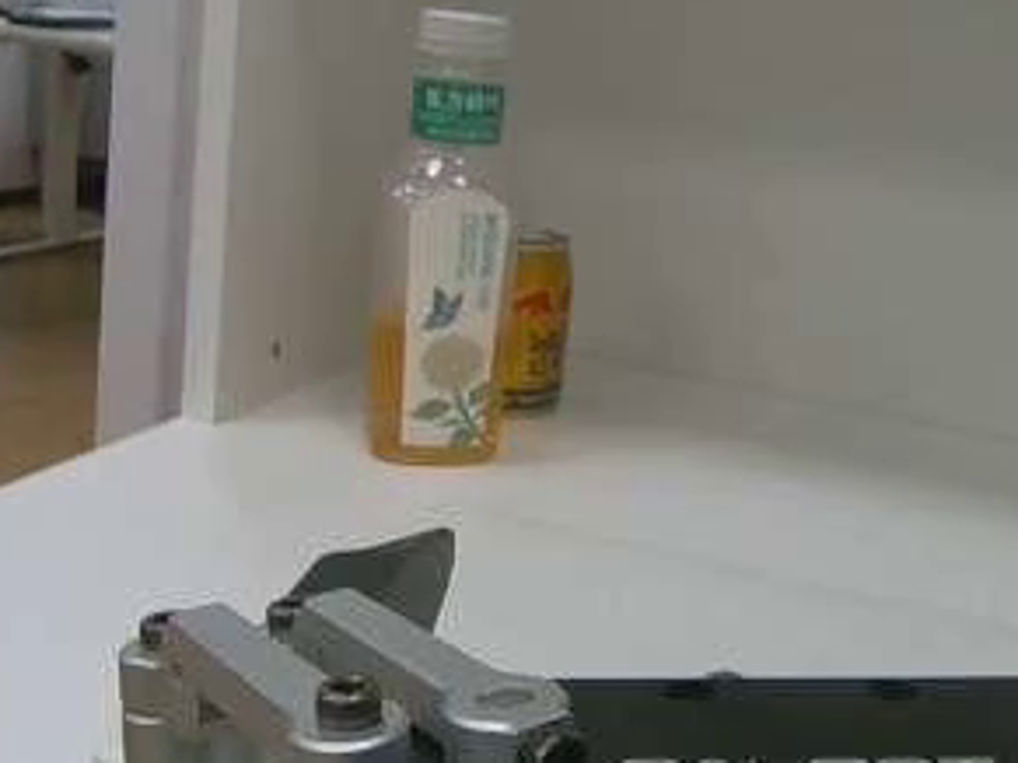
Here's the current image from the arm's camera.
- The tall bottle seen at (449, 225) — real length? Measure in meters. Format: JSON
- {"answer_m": 0.202}
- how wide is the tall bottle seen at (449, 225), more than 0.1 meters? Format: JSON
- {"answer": false}
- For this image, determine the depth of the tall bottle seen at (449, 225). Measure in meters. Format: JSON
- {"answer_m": 0.603}
